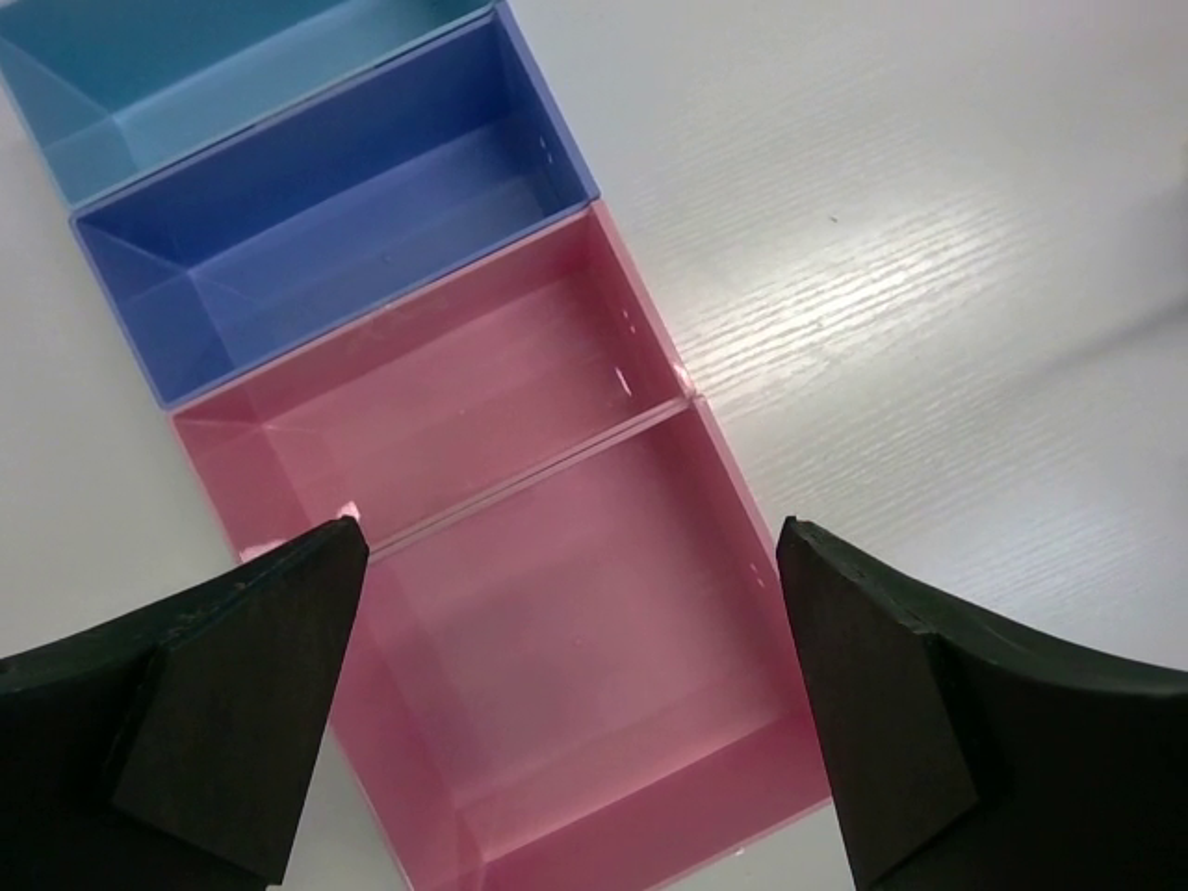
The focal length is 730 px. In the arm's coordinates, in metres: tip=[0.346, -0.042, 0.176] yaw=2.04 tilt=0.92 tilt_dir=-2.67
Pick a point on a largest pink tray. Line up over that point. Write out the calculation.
Largest pink tray: pixel (745, 502)
Spot straight below the gripper: (589, 508)
Error right in the image ≈ 0.055 m
Error up in the image ≈ 0.004 m
Image right, in the arm's axes = (cos(yaw), sin(yaw)) = (cos(2.04), sin(2.04)) = (-0.452, 0.892)
Image up, in the arm's axes = (-sin(yaw), cos(yaw)) = (-0.892, -0.452)
Move = error right × image right + error up × image up = 0.055 × (-0.452, 0.892) + 0.004 × (-0.892, -0.452) = (-0.028, 0.047) m
Goal = tip + move = (0.346, -0.042) + (-0.028, 0.047) = (0.318, 0.005) m
Length of the move = √((-0.028)² + 0.047²) = 0.055 m
Lined up before moving (within 0.02 m)? 0.055 ≥ 0.02, so no
